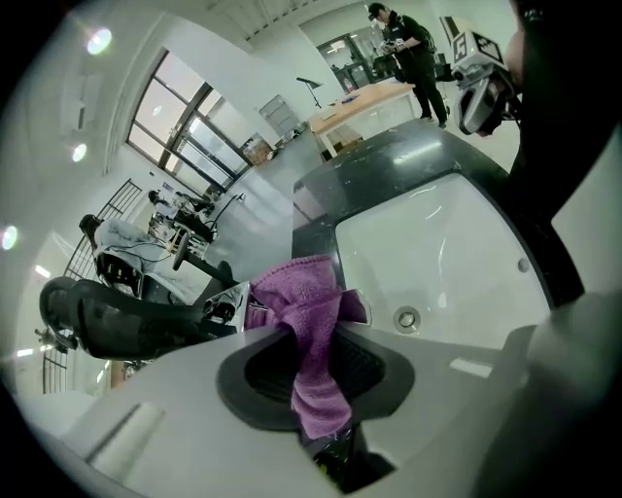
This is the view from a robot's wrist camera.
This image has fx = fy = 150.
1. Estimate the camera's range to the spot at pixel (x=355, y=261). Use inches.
10.4 inches
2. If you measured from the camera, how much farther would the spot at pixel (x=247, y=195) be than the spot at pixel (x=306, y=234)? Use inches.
112.9 inches
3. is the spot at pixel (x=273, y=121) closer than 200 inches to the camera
yes
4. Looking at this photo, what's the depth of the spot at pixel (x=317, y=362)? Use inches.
3.6 inches
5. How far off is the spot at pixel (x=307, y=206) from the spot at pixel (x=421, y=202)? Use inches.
11.1 inches
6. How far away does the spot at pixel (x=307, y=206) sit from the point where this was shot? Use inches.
16.0 inches
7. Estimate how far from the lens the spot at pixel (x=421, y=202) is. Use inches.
9.1 inches
